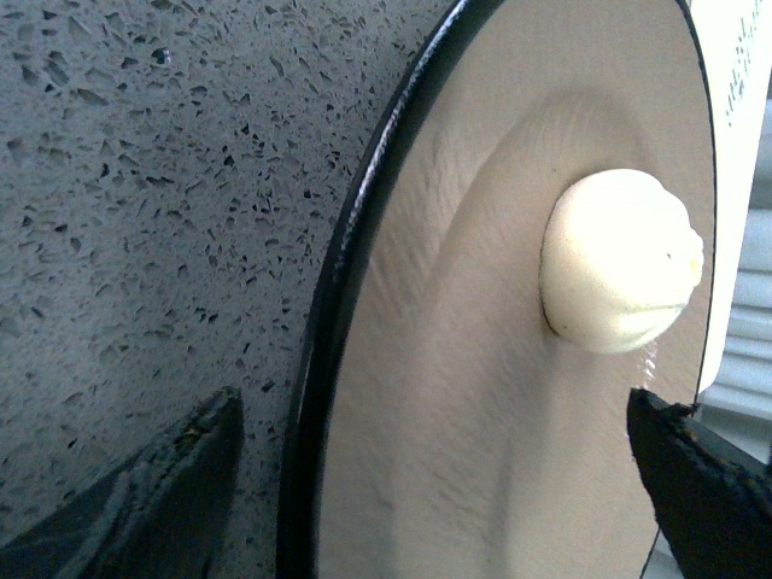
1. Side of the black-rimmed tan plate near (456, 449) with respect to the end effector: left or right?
right
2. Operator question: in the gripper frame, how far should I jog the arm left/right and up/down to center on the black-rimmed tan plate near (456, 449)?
right 1.1 centimetres and down 3.0 centimetres
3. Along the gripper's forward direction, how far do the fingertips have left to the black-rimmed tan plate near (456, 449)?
1.5 centimetres
